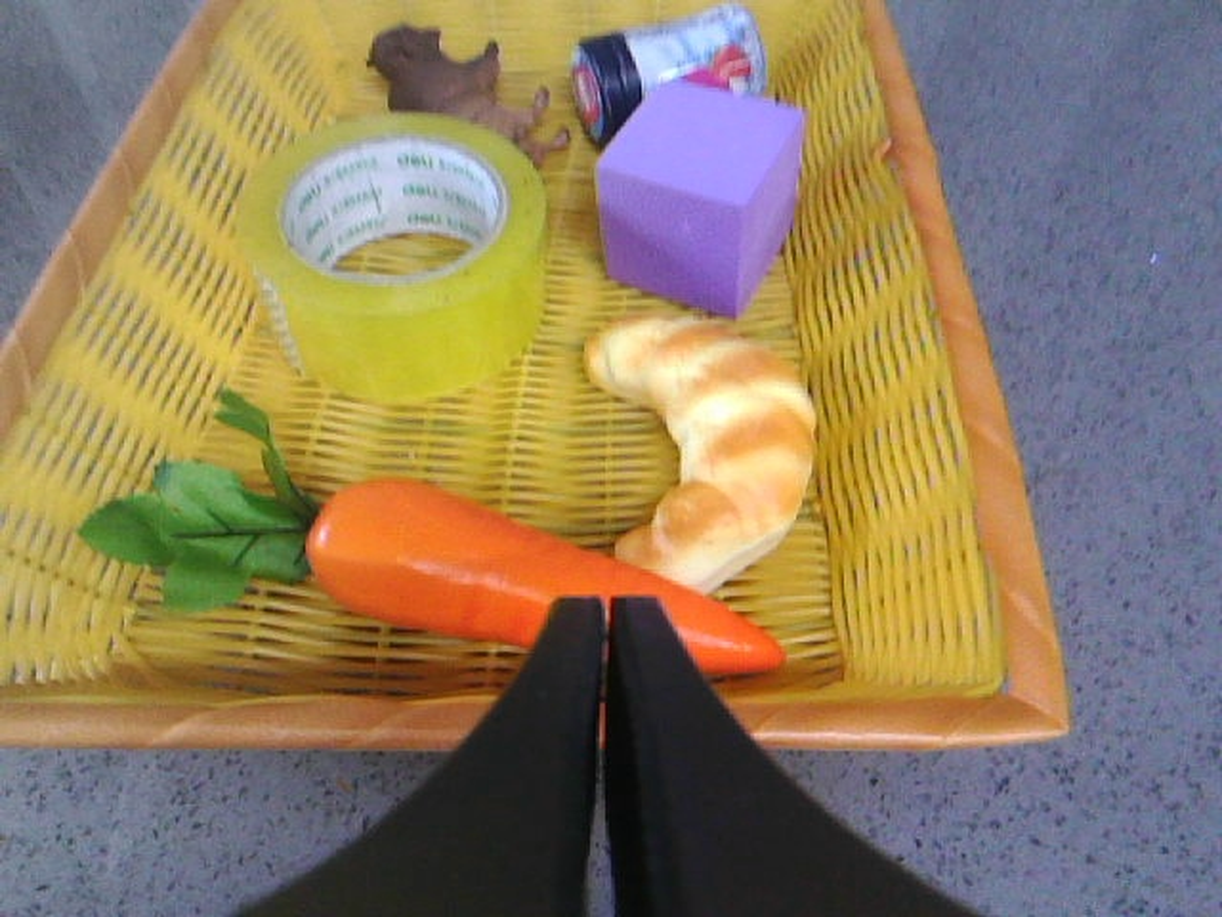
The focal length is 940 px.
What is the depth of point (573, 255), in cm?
39.1
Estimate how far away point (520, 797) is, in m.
0.07
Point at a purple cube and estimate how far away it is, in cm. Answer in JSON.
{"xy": [701, 191], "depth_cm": 32.7}
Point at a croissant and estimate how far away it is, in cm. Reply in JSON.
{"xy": [720, 449], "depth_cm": 29.0}
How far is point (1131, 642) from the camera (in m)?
0.30
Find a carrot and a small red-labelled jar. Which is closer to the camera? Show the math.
Carrot: at (501, 570), depth ~ 25.5 cm
Small red-labelled jar: at (667, 63), depth ~ 39.3 cm
Depths: 25.5 < 39.3
Closer: carrot
